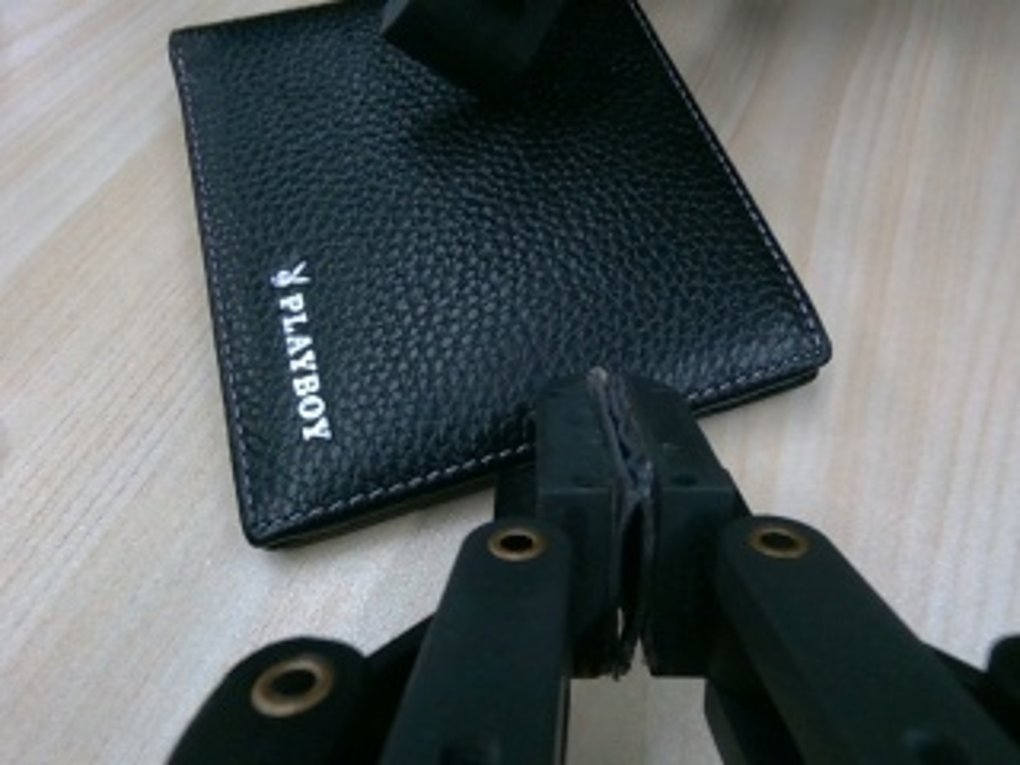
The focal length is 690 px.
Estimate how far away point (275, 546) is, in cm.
10.5
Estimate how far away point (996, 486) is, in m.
0.116
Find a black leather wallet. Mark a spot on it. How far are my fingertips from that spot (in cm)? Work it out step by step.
Where the fingertips would meet: pixel (607, 428), depth ≈ 11.4 cm
Black leather wallet: pixel (466, 247), depth ≈ 12.1 cm
Ahead = object depth - fingertip depth = 12.1 - 11.4 = 0.7 cm
Right of the fingertips ≈ -2.4 cm
Down from the fingertips ≈ -3.1 cm
Total distance = sqrt(ahead^2 + right^2 + down^2) = sqrt(0.7^2 + (-2.4)^2 + (-3.1)^2) = 4.0 cm
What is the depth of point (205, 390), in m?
0.122
